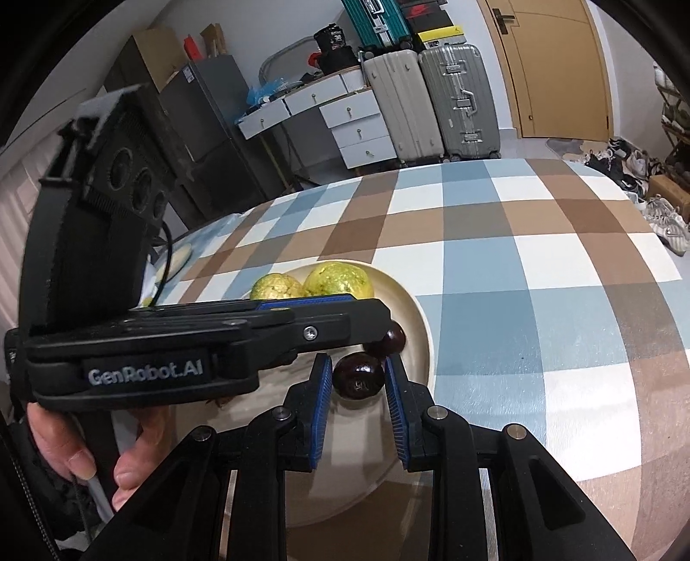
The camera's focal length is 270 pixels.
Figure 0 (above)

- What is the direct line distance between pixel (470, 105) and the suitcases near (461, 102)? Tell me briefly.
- Looks like 0.055 m.
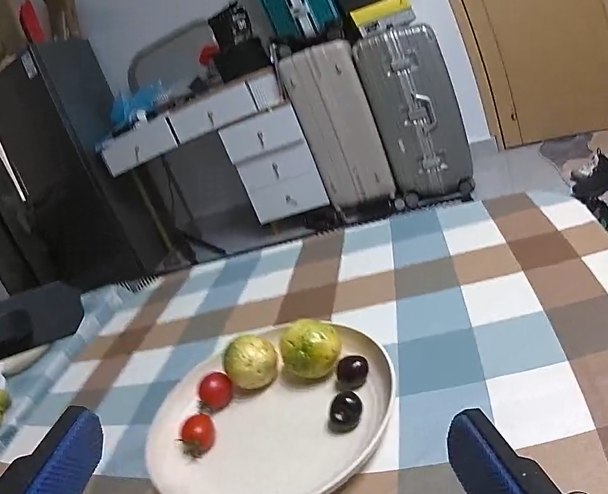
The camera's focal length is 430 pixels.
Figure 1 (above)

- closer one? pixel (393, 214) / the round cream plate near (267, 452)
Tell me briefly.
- The round cream plate near (267, 452) sits closer.
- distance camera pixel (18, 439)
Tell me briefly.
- The depth is 0.397 m.
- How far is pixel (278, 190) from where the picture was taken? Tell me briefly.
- Maybe 1.905 m.
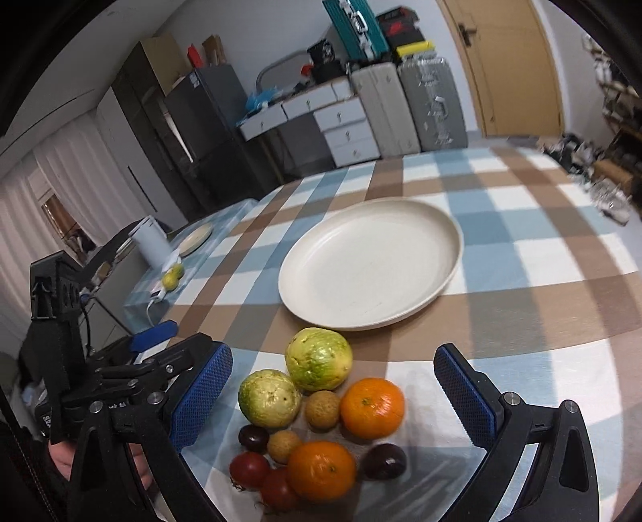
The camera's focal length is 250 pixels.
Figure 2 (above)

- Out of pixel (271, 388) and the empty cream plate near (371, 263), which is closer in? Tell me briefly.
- Pretty sure it's pixel (271, 388).
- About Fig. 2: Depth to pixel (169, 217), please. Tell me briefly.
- I'd say 2.694 m.
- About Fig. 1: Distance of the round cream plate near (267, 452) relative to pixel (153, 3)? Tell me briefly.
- I get 2.439 m.
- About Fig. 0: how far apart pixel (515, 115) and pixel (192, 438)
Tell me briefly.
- approx 2.253 m
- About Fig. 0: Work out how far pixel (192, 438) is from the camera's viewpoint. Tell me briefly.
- It's about 0.061 m away.
